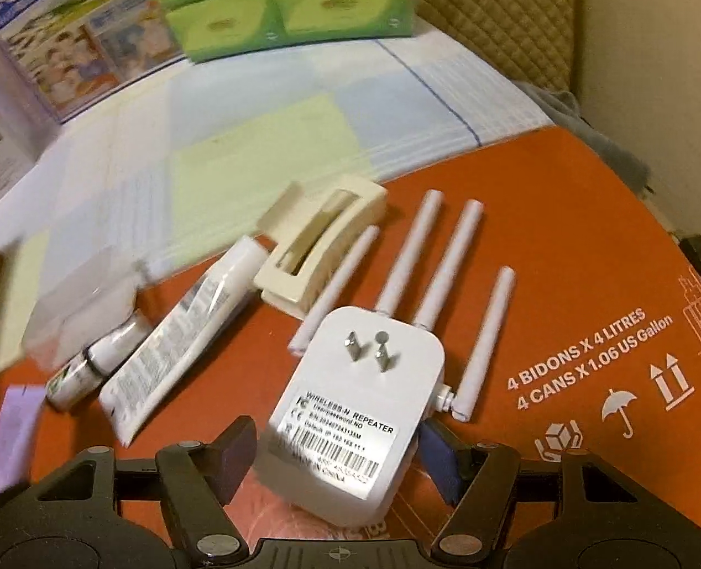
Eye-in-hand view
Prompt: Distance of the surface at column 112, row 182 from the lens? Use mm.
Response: 335 millimetres.

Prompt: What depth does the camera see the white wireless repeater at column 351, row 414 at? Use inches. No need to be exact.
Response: Around 6 inches.

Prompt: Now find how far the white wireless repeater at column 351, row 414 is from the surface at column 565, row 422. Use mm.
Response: It comes to 102 millimetres.

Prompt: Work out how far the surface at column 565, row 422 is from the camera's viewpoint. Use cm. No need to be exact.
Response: The camera is 17 centimetres from the surface at column 565, row 422.

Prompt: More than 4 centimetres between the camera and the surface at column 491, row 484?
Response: Yes.

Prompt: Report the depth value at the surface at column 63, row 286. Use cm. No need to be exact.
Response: It's 25 centimetres away.

